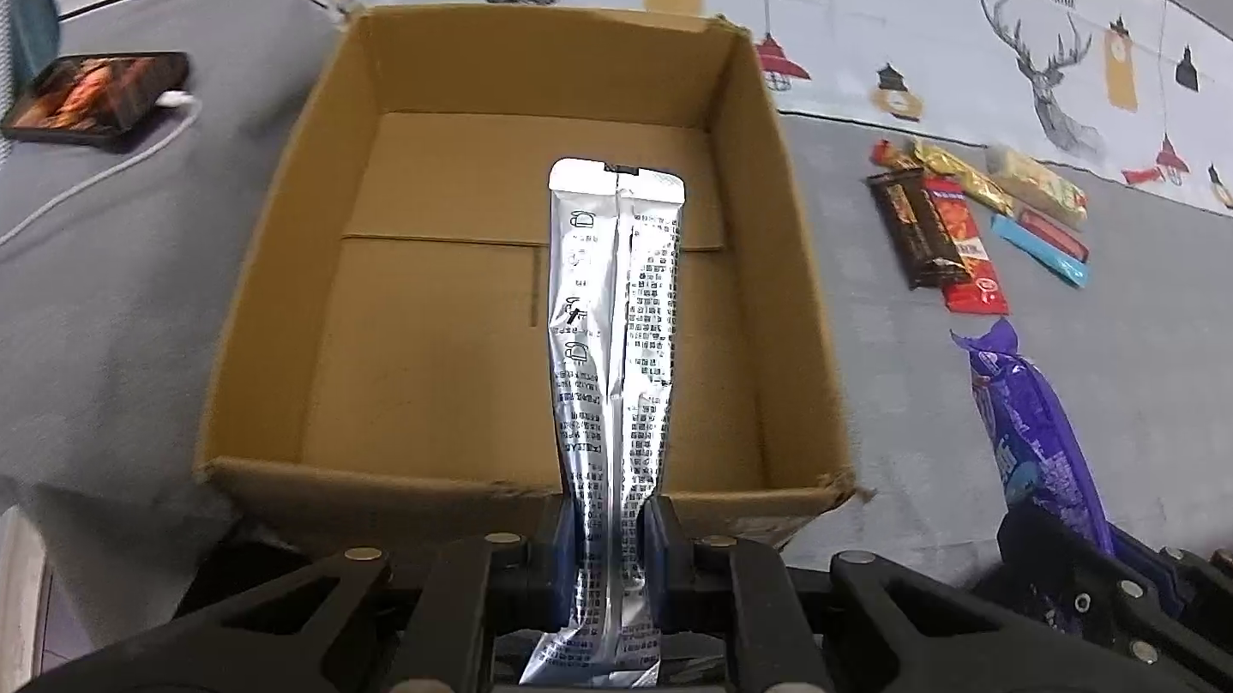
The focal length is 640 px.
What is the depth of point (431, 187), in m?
0.435
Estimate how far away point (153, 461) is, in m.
0.252
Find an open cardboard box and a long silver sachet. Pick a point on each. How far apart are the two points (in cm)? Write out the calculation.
Open cardboard box: pixel (286, 264), depth ≈ 31.7 cm
Long silver sachet: pixel (616, 333), depth ≈ 16.3 cm
Gap in the image plane ≈ 18.6 cm
Depth gap = 31.7 - 16.3 = 15.4 cm
Distance = √(gap in the image plane² + depth gap²) = √(18.6² + 15.4²) = 24.1 cm
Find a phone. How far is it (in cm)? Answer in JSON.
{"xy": [98, 97], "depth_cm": 27.0}
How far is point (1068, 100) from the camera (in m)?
0.591
